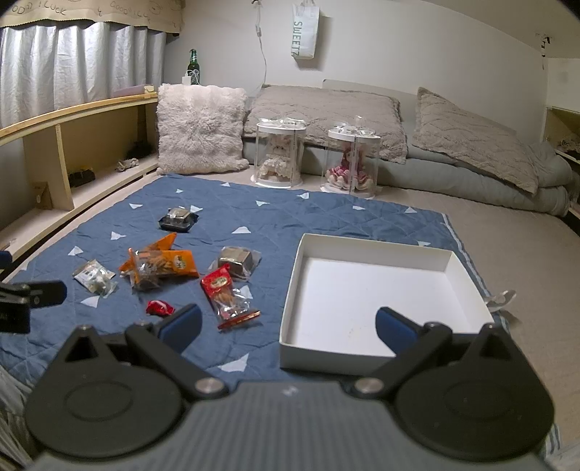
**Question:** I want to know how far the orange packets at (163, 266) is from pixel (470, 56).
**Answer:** 1676 mm

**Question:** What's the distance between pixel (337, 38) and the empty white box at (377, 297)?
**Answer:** 1318 mm

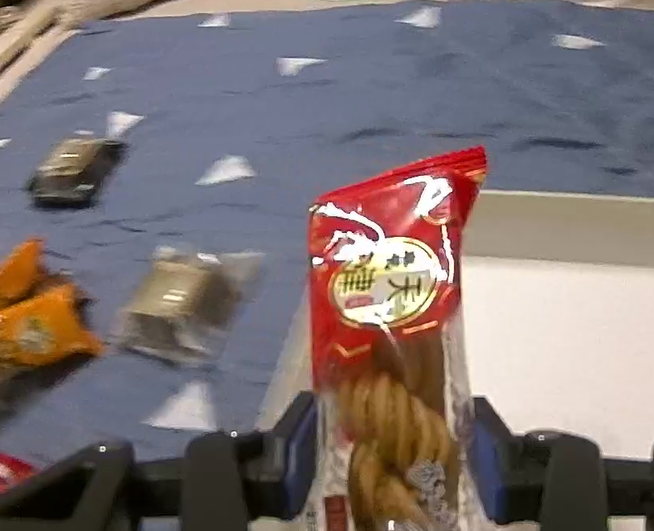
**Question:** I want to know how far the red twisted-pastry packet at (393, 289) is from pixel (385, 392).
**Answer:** 24 mm

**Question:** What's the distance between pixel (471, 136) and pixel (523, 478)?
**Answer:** 391 mm

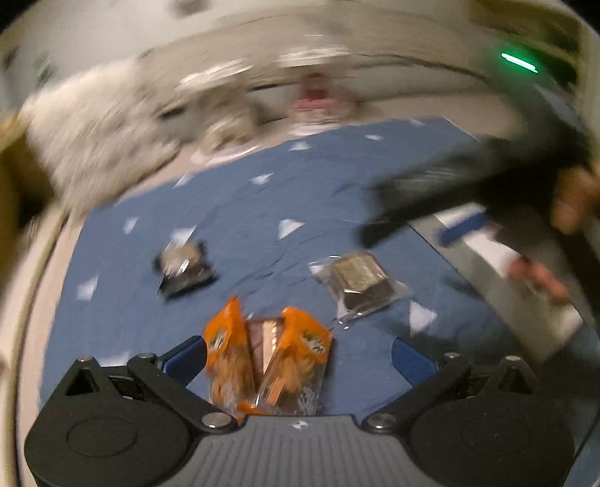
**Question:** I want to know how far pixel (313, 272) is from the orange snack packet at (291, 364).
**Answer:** 153 mm

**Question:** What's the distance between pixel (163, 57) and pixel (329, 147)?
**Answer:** 720 mm

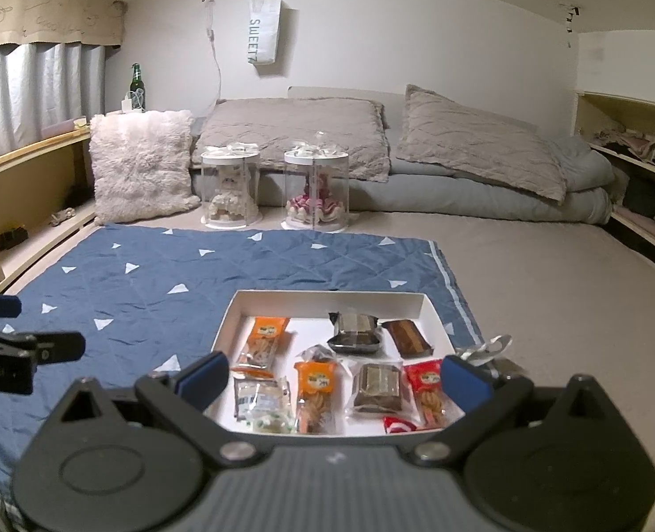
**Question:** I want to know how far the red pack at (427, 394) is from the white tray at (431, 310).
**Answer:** 165 mm

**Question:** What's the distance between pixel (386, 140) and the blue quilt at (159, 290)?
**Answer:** 921 mm

